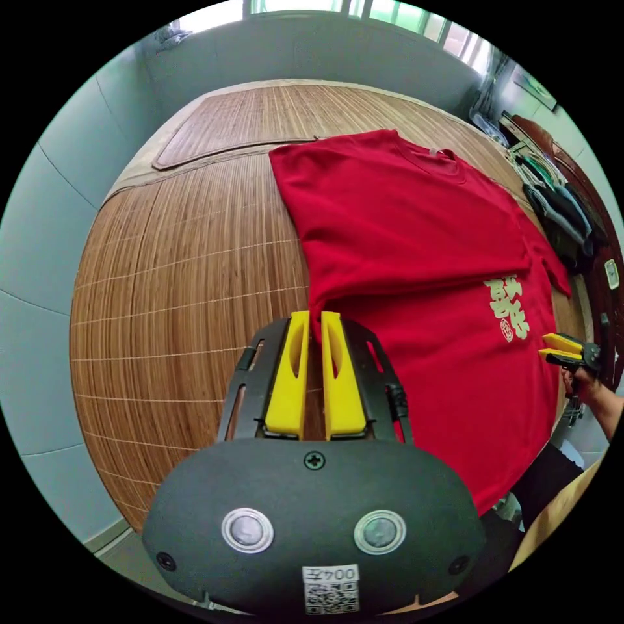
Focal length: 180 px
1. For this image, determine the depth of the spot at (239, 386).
Approx. 7.5 centimetres
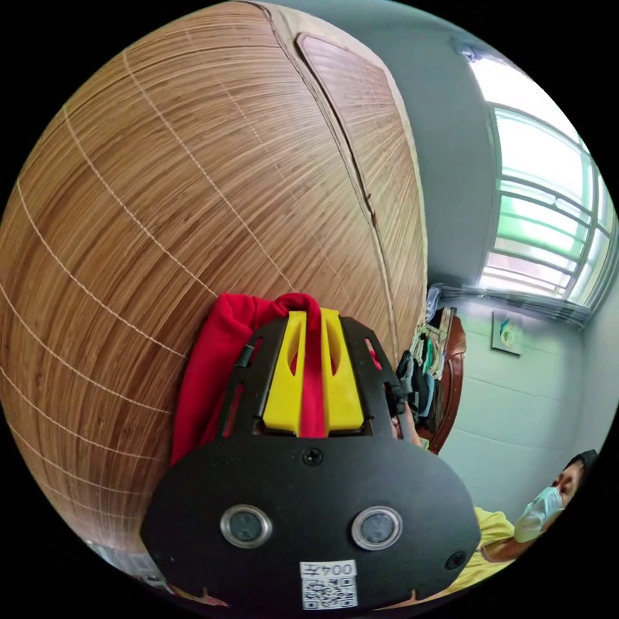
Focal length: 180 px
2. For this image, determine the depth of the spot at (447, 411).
Approx. 127.2 centimetres
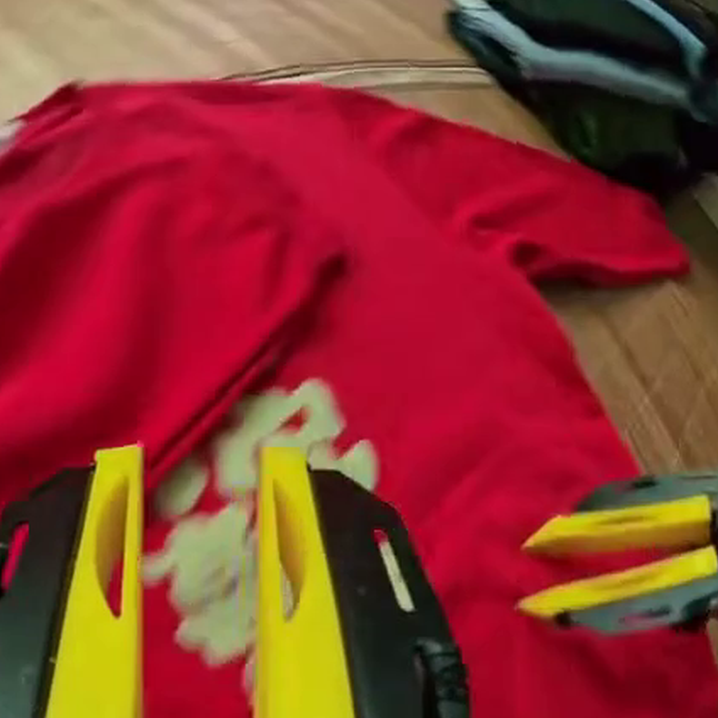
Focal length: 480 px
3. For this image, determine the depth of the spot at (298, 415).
Approx. 27.0 centimetres
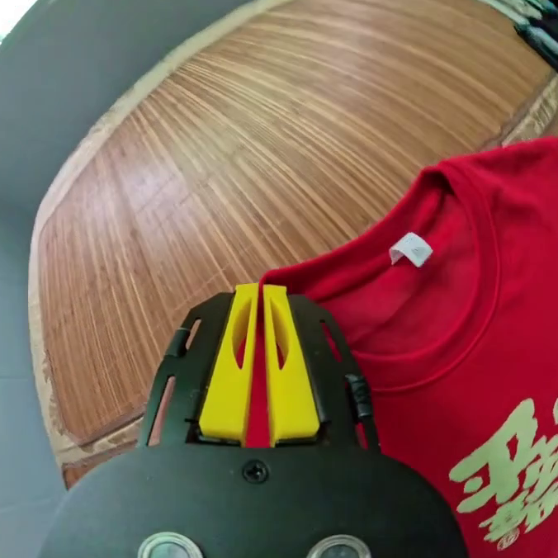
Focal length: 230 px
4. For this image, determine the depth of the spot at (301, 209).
Approx. 24.1 centimetres
